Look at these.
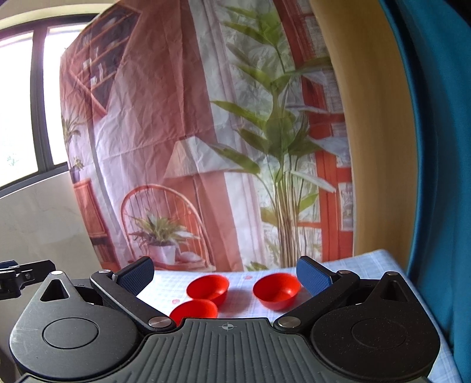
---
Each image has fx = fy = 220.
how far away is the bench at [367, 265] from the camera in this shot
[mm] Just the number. 536
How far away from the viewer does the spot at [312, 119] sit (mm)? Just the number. 563
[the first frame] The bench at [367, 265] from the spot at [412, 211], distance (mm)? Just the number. 251
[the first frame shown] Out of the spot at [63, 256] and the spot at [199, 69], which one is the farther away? spot at [63, 256]
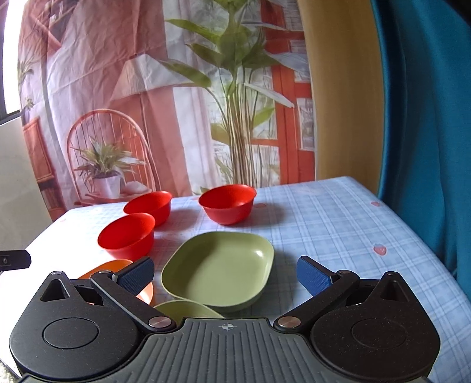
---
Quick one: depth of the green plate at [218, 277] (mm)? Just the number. 313
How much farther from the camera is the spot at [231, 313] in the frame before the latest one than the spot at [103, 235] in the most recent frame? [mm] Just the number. 112
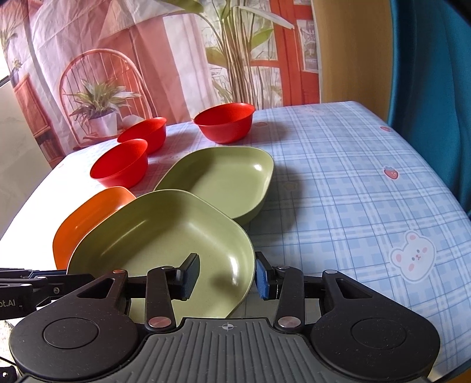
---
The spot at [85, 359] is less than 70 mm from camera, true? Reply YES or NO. YES
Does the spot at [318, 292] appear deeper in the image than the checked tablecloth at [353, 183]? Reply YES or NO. NO
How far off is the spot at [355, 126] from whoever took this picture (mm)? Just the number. 375
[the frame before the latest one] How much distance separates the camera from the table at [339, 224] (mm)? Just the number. 384
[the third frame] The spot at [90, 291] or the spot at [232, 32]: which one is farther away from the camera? spot at [232, 32]
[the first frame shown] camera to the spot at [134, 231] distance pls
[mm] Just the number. 934
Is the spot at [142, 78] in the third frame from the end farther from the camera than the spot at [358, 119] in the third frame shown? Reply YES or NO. YES
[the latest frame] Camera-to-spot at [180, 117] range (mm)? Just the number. 673
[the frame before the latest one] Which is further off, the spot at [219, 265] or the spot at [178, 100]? spot at [178, 100]
